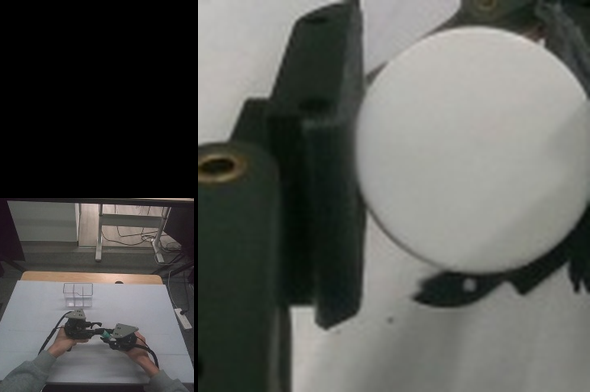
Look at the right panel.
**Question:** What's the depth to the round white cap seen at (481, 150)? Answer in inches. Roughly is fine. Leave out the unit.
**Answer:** 4

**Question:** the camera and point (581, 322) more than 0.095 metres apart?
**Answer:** Yes

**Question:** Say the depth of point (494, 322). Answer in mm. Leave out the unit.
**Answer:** 211

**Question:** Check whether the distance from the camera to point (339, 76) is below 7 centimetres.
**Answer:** No

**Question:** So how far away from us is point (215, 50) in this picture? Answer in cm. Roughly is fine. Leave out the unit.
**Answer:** 24

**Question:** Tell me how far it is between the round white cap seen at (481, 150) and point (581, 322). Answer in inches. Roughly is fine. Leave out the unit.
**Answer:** 6

